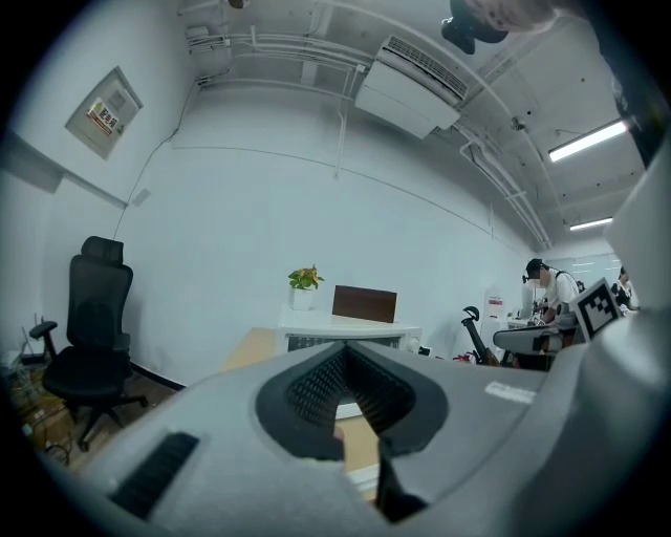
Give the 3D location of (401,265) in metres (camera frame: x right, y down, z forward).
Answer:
(0.543, 0.000, 1.373)

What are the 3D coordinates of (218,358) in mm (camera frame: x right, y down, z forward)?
(-897, 680, 896)

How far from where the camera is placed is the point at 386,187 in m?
1.41

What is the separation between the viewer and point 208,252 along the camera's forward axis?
3.059ft

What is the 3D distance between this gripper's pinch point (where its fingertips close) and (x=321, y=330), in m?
0.25

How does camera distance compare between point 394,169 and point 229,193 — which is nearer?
point 229,193

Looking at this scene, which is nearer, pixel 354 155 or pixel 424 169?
pixel 354 155

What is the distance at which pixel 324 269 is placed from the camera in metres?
1.17

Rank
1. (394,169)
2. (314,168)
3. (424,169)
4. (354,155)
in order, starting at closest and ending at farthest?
(314,168), (354,155), (394,169), (424,169)

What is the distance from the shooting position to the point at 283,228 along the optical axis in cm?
110.6

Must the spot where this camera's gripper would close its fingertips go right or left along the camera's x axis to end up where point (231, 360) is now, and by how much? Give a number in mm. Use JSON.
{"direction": "left", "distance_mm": 454}

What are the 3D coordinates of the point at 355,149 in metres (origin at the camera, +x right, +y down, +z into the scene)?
(0.151, -1.151, 1.353)

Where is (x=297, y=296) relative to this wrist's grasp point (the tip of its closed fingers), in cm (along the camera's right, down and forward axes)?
(-14.1, 4.0, 36.2)

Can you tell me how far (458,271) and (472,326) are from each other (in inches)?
26.96

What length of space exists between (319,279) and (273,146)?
132.7cm

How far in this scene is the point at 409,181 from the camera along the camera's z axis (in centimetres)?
150.9

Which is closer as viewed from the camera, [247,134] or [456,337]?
[247,134]

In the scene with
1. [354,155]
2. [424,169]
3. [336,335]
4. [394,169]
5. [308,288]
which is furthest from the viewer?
[424,169]

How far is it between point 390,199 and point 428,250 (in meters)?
0.63

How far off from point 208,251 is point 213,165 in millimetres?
730

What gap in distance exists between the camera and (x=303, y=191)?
1168 mm

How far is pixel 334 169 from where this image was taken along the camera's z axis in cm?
126.3

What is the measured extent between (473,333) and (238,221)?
214.9cm

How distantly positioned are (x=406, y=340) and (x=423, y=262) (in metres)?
1.23

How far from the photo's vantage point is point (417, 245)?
1.45m

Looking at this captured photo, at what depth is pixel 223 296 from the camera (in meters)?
0.95

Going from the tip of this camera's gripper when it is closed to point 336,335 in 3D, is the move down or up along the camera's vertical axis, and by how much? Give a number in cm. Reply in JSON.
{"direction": "down", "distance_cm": 10.9}
